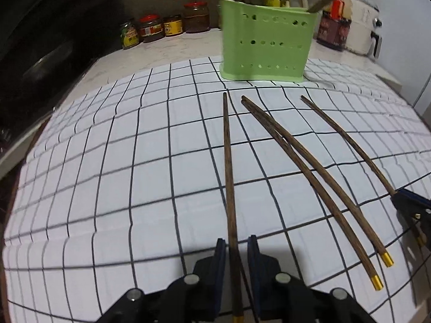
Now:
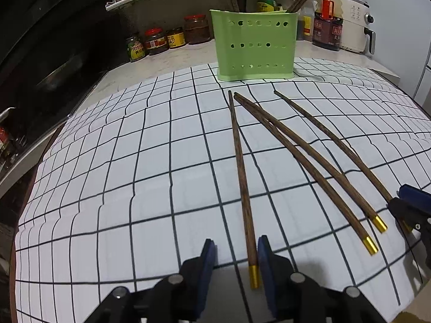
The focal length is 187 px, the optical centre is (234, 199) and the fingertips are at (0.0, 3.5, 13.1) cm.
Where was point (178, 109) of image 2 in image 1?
[177, 112]
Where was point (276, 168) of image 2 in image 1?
[292, 199]
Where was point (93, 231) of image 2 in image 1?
[89, 265]
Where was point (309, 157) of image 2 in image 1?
[326, 186]
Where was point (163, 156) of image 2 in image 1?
[162, 174]
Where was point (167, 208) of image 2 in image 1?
[174, 245]
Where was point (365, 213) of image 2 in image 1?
[375, 249]
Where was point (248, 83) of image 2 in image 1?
[256, 86]
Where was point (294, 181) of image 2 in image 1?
[311, 216]
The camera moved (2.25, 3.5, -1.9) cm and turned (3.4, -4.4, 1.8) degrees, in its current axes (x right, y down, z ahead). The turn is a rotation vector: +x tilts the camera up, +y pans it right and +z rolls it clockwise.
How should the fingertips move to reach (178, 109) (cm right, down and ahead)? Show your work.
Match in image 1: (177, 112)
Lens distortion: too large to triangulate
Depth: about 23.0 cm
Right of the camera: about -7.9 cm
Down from the camera: about -12.5 cm
Offset = (right, down, depth) - fingertips = (-7.9, -12.5, 23.0) - (0.0, 3.5, 13.1) = (-7.9, -16.0, 9.9) cm
Would the fingertips close on that exact spot? no
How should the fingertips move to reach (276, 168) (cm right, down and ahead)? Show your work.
Match in image 1: (292, 199)
Lens distortion: small
Without the rotation = (292, 199) rotated by (-3.4, 4.4, -1.8) degrees = (308, 208)
Shift in y = 208 - 168 = 40 px
Pixels from centre = 208 - 199 = 9 px
Depth = (focal length * move down - pixels from centre * move ahead) / shift = (187 * 3.5 - 9 * (-1.9)) / 40 = (654.5 - (-17.1)) / 40 = 671.6 / 40 = 16.8 cm
Right of the camera = (x - centre x) * depth / focal length = (276 - 234) * 16.8 / 187 = 3.8 cm
Down from the camera = (y - centre y) * depth / focal length = (168 - 199) * 16.8 / 187 = -2.8 cm
Offset = (right, down, depth) - fingertips = (3.8, -2.8, 16.8) - (0.0, 3.5, 13.1) = (3.8, -6.3, 3.7) cm
Would the fingertips close on that exact spot? no
